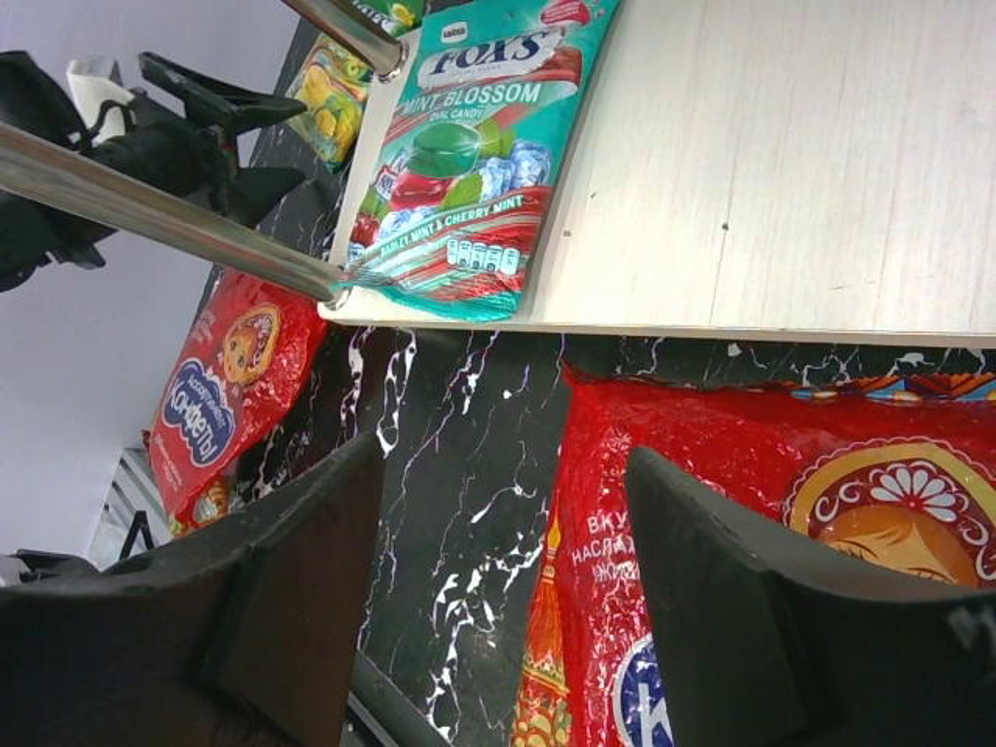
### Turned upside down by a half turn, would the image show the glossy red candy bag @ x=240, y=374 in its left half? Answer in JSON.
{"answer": "no"}

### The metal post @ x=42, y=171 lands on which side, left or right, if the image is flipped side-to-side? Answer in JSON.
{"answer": "right"}

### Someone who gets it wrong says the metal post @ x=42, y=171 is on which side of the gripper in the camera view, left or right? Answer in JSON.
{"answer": "right"}

